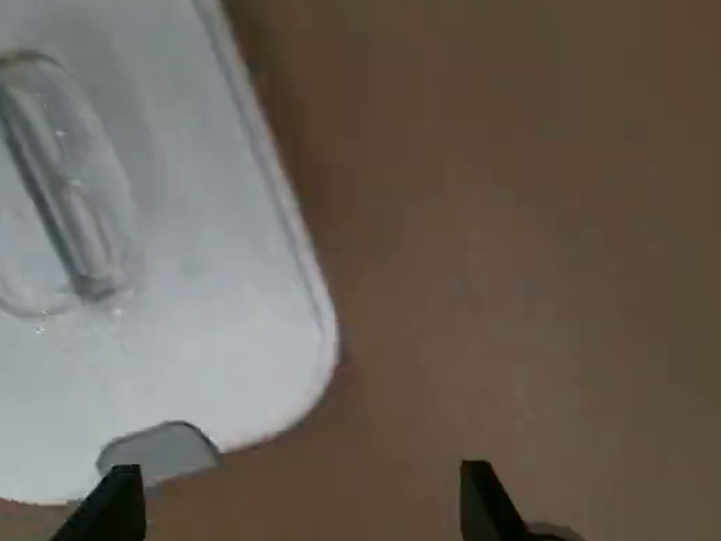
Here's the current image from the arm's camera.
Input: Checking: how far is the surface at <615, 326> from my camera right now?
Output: About 28.1 centimetres.
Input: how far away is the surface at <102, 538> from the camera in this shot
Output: Estimated at 11.1 centimetres.
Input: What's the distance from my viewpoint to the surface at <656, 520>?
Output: Looks like 29.9 centimetres.
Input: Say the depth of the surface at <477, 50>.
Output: I'd estimate 25.7 centimetres.
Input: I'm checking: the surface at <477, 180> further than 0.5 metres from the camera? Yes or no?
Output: No.
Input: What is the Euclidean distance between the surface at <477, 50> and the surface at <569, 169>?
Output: About 7.2 centimetres apart.
